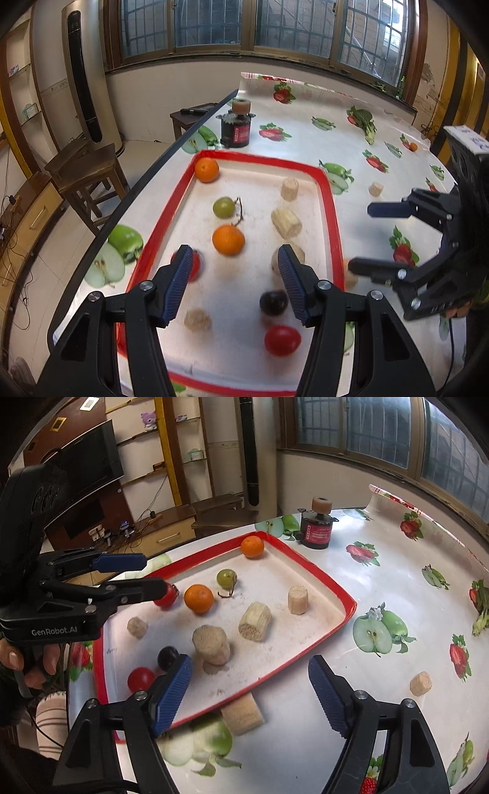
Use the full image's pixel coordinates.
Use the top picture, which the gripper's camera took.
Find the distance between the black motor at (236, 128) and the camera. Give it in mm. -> Its depth is about 329 millimeters.
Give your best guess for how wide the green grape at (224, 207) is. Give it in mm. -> 29 millimeters
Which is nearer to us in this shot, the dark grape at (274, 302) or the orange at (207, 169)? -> It looks like the dark grape is nearer.
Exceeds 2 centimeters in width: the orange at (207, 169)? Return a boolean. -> true
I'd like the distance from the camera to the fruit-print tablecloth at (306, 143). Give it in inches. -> 15.2 inches.
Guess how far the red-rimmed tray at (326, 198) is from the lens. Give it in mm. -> 248 millimeters, roughly.
